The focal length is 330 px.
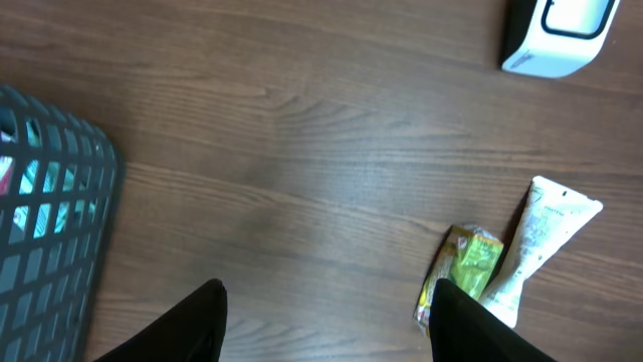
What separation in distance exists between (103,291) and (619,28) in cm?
74.5

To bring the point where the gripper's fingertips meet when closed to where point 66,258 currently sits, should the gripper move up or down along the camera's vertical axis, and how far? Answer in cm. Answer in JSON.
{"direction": "down", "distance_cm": 3.6}

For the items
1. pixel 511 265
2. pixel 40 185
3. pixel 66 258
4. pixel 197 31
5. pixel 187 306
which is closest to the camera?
pixel 187 306

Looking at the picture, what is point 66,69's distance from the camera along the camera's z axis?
397mm

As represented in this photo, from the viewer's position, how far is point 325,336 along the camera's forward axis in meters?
0.409

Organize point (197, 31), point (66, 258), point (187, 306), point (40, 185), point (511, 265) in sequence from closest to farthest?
point (187, 306)
point (40, 185)
point (66, 258)
point (511, 265)
point (197, 31)

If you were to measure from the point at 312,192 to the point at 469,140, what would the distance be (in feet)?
0.699

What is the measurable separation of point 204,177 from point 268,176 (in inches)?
3.13

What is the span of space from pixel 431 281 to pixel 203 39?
0.415 metres

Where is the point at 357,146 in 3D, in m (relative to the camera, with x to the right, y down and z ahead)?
(0.043, -0.045, 0.413)

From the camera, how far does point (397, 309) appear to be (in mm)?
414

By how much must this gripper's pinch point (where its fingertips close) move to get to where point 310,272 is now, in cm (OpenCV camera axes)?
(-1.4, 7.9, 31.4)

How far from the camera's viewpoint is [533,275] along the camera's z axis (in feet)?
1.385

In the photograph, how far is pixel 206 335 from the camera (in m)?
0.082

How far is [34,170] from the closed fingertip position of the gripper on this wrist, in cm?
24.9

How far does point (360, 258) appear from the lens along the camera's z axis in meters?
0.412

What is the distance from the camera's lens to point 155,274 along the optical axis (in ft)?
1.313

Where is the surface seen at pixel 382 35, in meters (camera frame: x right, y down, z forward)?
(0.076, -0.188, 0.416)

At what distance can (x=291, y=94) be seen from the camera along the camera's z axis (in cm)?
41.0

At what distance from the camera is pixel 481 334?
0.065m

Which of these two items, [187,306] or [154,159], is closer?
[187,306]

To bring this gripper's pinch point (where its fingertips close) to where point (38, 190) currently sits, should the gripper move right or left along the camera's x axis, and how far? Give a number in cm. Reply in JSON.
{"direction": "left", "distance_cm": 21.0}

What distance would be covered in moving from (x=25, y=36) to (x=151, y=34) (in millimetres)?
150

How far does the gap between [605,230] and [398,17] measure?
39.1 cm

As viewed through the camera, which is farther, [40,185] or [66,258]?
[66,258]

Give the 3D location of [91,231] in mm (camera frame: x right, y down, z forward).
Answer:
(-232, 50, 325)

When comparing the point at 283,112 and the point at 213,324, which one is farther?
the point at 283,112
